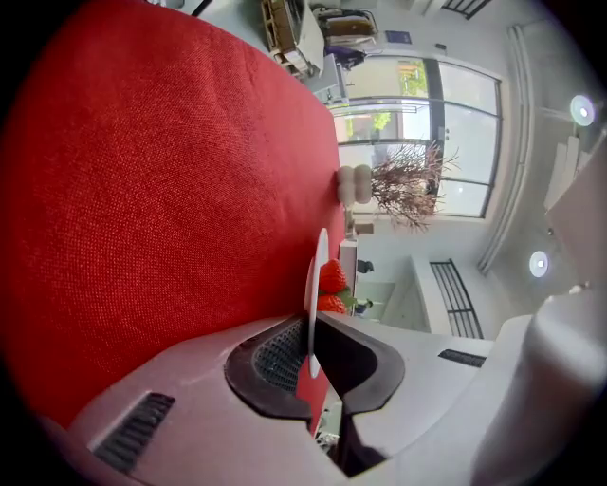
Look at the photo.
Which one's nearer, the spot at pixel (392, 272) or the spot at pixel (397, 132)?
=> The spot at pixel (397, 132) is closer.
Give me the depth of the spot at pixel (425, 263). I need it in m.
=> Close to 3.25 m.
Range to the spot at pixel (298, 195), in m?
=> Its depth is about 0.15 m.
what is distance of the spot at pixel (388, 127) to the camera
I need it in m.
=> Looks like 2.30 m.
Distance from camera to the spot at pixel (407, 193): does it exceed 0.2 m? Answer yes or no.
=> Yes
